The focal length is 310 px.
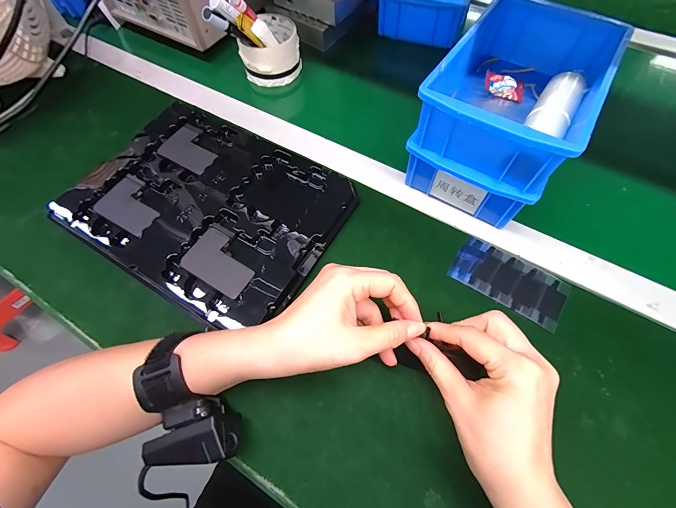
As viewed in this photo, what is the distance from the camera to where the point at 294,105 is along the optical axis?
0.514 meters

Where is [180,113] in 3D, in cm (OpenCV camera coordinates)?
(-21.0, -18.8, 42.2)

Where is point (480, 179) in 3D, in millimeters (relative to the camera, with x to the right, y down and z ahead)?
(137, -71, 301)

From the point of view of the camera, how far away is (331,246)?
341 mm

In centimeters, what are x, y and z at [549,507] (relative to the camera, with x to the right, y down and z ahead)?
(12.1, 14.4, 17.9)

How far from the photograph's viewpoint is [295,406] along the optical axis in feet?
0.893

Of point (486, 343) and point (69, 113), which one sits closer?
point (486, 343)

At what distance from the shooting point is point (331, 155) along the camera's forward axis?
389 millimetres

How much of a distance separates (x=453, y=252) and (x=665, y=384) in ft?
0.689

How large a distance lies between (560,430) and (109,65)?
2.420 feet

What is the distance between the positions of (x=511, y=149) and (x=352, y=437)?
27.3 centimetres

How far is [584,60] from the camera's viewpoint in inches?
13.15

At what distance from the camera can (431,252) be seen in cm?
33.8

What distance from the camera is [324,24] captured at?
0.491 m

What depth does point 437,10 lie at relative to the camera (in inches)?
18.13

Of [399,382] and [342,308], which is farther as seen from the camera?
[399,382]

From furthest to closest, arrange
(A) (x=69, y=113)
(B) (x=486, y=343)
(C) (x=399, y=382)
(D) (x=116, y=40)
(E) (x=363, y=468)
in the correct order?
(D) (x=116, y=40)
(A) (x=69, y=113)
(C) (x=399, y=382)
(E) (x=363, y=468)
(B) (x=486, y=343)

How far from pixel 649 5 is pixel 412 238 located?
25.81 inches

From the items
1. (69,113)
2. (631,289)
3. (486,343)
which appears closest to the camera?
(486,343)

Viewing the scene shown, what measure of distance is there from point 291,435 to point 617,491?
0.259 metres

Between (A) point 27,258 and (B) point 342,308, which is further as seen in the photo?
(A) point 27,258

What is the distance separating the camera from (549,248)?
0.329m

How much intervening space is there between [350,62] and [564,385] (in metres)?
0.573
